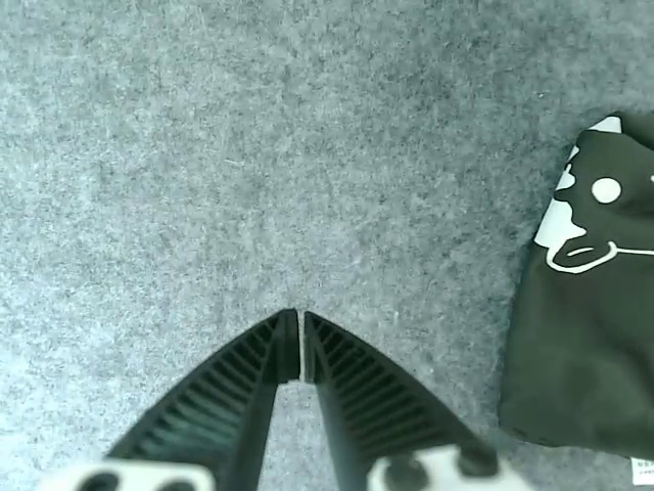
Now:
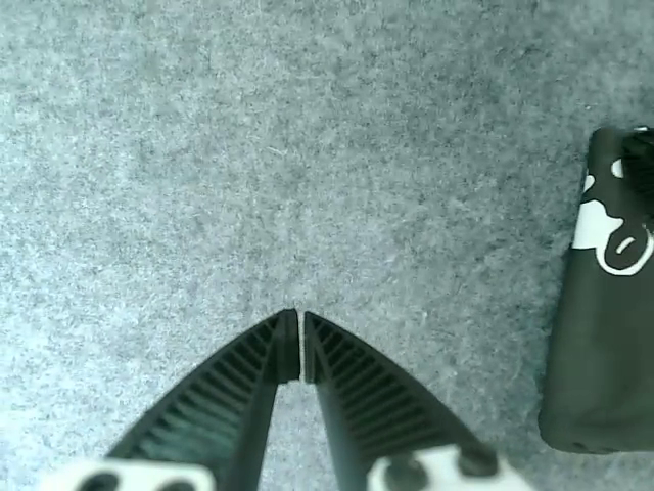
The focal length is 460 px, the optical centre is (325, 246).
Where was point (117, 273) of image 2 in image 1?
[89, 294]
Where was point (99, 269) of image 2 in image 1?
[72, 291]
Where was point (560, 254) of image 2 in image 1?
[525, 243]
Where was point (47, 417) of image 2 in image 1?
[35, 440]
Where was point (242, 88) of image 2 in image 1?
[195, 103]
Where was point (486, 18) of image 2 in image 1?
[430, 15]
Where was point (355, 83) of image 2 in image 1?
[305, 89]
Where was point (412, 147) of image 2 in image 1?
[368, 148]
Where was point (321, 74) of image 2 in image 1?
[271, 83]
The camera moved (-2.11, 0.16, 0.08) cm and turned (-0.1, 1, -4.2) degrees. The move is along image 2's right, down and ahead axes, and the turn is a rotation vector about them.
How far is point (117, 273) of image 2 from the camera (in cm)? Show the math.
Match in image 1: (89, 294)
Lens distortion: small
Corrected for the turn = (89, 294) rotated by (0.1, -1, 4.2) degrees = (76, 276)
Parallax in x = 76 - 117 = -41 px
Pixels from centre = 76 - 325 = -249 px
Depth = (focal length × move right - pixels from centre × move ahead) / parallax = (460 × (-2.11) - (-249) × 0.08) / (-41) = (-970.6 - (-19.92)) / (-41) = -950.68 / (-41) = 23.2 cm
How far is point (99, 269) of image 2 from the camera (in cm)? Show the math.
Match in image 1: (72, 291)
Lens distortion: small
Corrected for the turn = (72, 291) rotated by (0.1, -1, 4.2) degrees = (59, 272)
Parallax in x = 59 - 99 = -40 px
Pixels from centre = 59 - 325 = -266 px
Depth = (focal length × move right - pixels from centre × move ahead) / parallax = (460 × (-2.11) - (-266) × 0.08) / (-40) = (-970.6 - (-21.28)) / (-40) = -949.32 / (-40) = 23.7 cm
